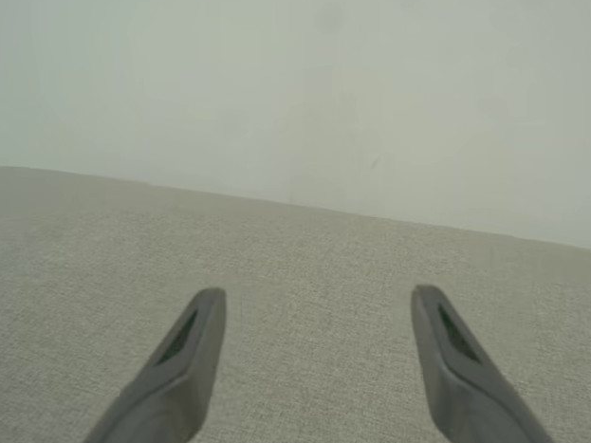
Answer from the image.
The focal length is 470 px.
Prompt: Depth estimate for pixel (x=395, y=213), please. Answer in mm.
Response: The depth of pixel (x=395, y=213) is 631 mm.

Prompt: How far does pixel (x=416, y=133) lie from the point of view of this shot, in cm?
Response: The estimated depth of pixel (x=416, y=133) from the camera is 58.4 cm.

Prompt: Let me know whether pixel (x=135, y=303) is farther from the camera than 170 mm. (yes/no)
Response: Yes

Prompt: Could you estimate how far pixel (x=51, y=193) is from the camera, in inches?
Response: From the lens, pixel (x=51, y=193) is about 19.8 in away.

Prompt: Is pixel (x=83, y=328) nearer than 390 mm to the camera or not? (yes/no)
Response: Yes

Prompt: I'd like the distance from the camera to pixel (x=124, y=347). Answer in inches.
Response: The distance between the lens and pixel (x=124, y=347) is 10.6 in.

